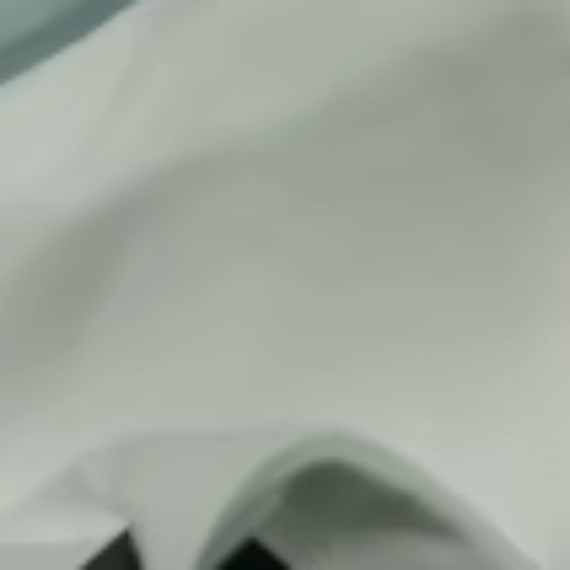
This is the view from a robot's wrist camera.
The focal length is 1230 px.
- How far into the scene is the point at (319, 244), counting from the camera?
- 9 in
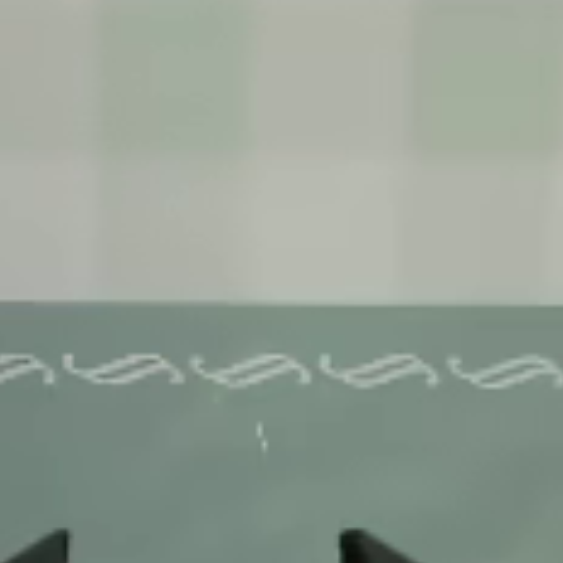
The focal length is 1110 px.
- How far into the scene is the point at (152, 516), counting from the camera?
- 13 in
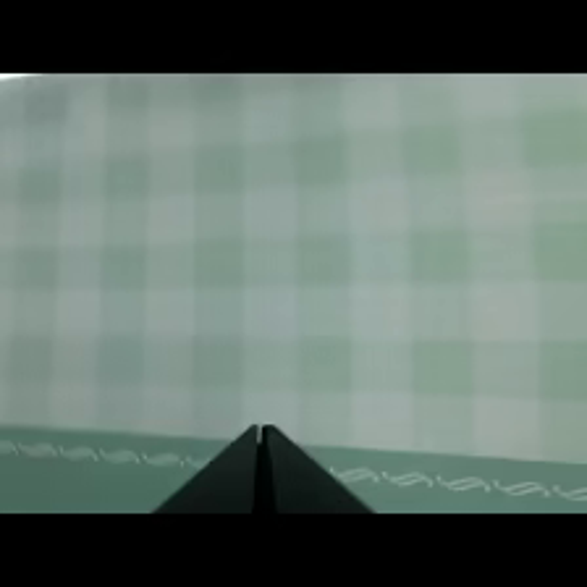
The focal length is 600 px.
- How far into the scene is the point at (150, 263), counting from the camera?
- 20 in
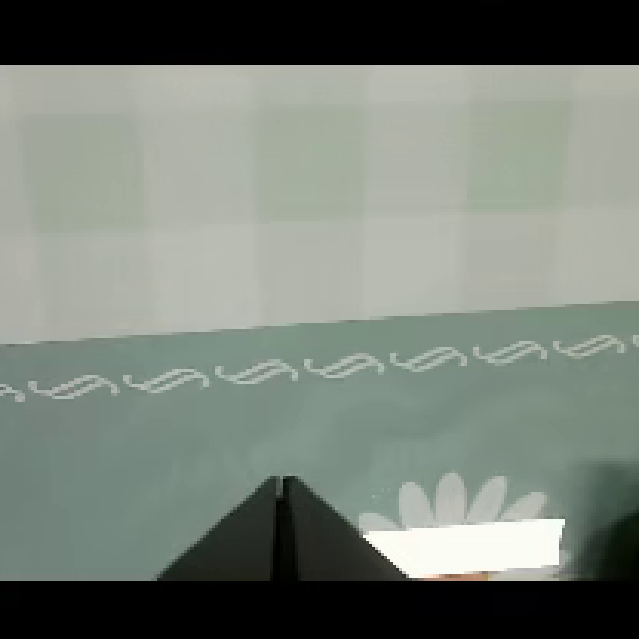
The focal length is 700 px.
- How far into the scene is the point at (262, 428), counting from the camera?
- 12 in
